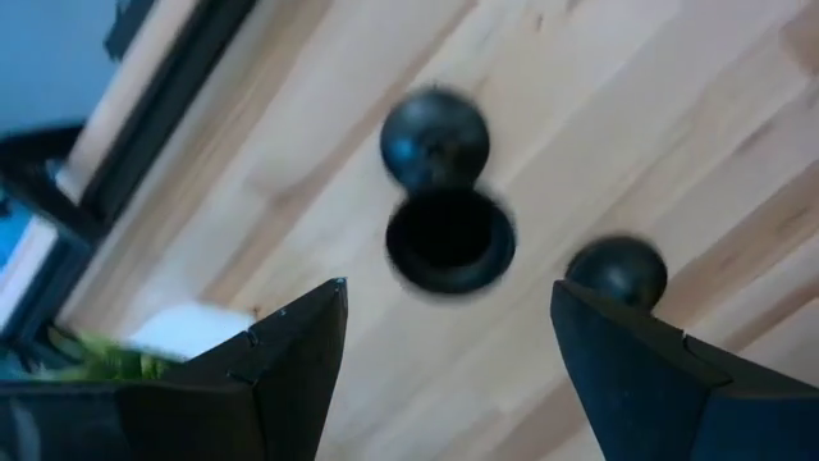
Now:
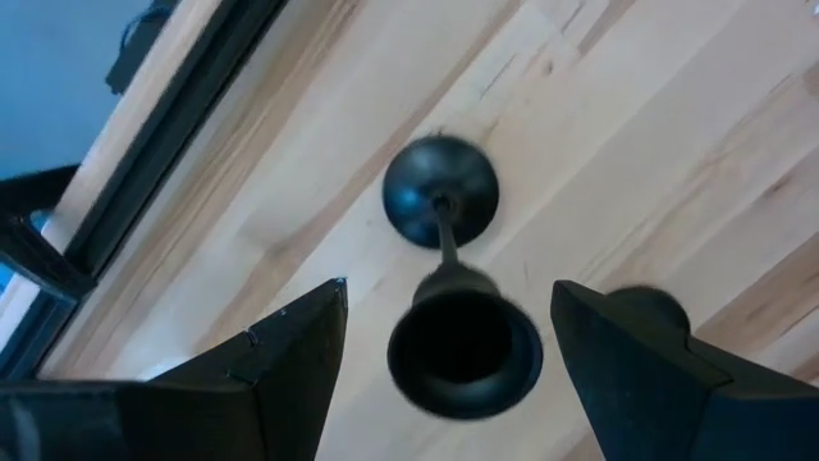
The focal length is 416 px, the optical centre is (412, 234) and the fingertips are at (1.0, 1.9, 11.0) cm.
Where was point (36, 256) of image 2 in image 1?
[52, 202]
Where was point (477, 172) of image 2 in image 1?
[469, 125]
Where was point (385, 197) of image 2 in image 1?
[383, 148]
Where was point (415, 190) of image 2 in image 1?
[411, 139]
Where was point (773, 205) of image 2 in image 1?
[751, 154]
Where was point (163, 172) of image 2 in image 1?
[168, 128]
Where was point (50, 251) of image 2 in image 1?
[65, 197]
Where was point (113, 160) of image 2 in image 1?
[120, 116]
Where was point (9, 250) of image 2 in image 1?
[27, 194]
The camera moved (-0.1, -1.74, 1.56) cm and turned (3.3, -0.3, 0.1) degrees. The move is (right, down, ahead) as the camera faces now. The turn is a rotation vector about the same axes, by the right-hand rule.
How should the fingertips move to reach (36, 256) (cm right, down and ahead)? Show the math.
In image 1: (52, 202)
Lens distortion: small
Corrected for the turn = (52, 202) rotated by (-3.3, 0.3, -0.1) degrees = (57, 227)
Parallax in y = 227 - 256 = -29 px
Pixels from centre = 227 - 234 = -7 px
Depth = (focal length * move down - pixels from centre * move ahead) / parallax = (416 * (-1.74) - (-7) * 1.56) / (-29) = (-723.84 - (-10.92)) / (-29) = -712.92 / (-29) = 24.6 cm
Right of the camera ≈ -22.6 cm
Down from the camera ≈ 1.4 cm
Offset = (right, down, depth) - fingertips = (-22.6, 1.4, 24.6) - (1.0, 1.9, 11.0) = (-23.6, -0.5, 13.6) cm
Between the fingers? no
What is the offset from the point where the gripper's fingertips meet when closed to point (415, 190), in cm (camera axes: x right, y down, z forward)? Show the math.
In image 1: (411, 139)
Lens distortion: small
Corrected for the turn = (411, 139) rotated by (-3.3, 0.3, -0.1) degrees = (413, 164)
Parallax in y = 164 - 190 = -26 px
Pixels from centre = 164 - 234 = -70 px
Depth = (focal length * move down - pixels from centre * move ahead) / parallax = (416 * (-1.74) - (-70) * 1.56) / (-26) = (-723.84 - (-109.2)) / (-26) = -614.64 / (-26) = 23.6 cm
Right of the camera = (x - centre x) * depth / focal length = (415 - 412) * 23.6 / 416 = 0.2 cm
Down from the camera = (y - centre y) * depth / focal length = (190 - 234) * 23.6 / 416 = -2.5 cm
Offset = (right, down, depth) - fingertips = (0.2, -2.5, 23.6) - (1.0, 1.9, 11.0) = (-0.8, -4.4, 12.6) cm
Between the fingers? no
